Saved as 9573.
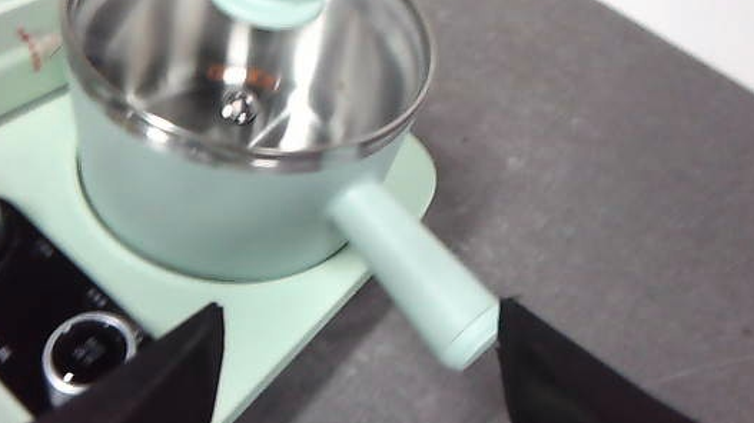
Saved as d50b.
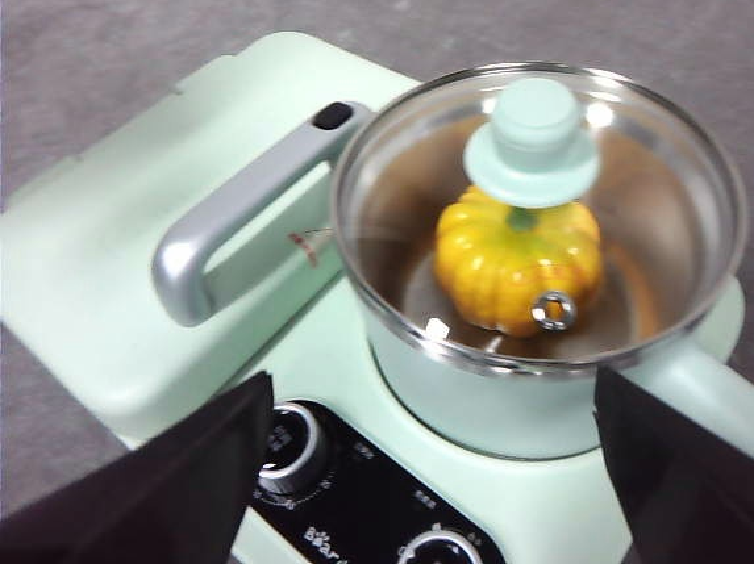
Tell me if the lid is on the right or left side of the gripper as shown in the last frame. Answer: right
